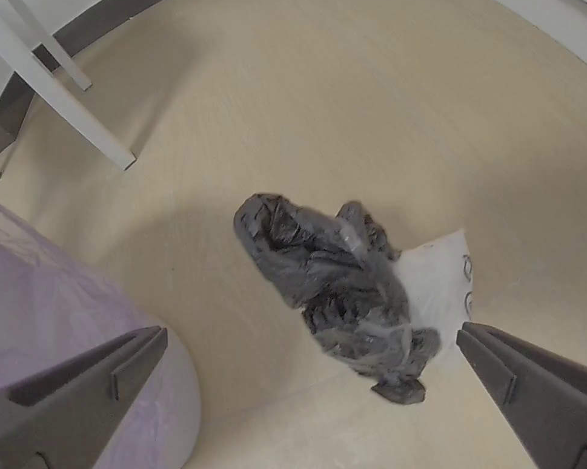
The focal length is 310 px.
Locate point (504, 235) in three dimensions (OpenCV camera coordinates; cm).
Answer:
(19.2, 0.7, 25.4)

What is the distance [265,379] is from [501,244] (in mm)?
242

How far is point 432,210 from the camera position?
28.4cm

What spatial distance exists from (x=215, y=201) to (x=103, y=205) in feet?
0.645

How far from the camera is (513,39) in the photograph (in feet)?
1.070

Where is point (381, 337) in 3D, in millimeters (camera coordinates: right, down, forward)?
(45, 55, 160)

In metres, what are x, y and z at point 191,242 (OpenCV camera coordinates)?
(-0.116, 0.011, 0.353)

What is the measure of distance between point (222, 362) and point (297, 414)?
0.084 metres

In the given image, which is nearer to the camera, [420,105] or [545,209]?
[545,209]

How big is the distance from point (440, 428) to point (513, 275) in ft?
0.460

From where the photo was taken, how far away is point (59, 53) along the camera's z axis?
0.512m

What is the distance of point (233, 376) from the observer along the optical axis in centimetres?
28.4

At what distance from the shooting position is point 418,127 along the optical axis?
32.2 cm

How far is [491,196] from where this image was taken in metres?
0.270

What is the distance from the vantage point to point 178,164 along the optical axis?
1.334 feet

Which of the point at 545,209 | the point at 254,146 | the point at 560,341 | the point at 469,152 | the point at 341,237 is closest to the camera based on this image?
the point at 341,237

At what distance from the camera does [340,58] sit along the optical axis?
400mm

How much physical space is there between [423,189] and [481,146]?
0.084 metres

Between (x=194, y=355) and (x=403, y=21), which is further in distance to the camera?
(x=403, y=21)

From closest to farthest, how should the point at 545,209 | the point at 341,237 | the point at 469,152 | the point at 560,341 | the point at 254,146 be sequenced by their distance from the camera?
the point at 341,237 → the point at 560,341 → the point at 545,209 → the point at 469,152 → the point at 254,146

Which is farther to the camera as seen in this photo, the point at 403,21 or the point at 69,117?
the point at 403,21

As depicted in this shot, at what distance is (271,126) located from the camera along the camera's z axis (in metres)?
0.384

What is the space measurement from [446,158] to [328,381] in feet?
0.799
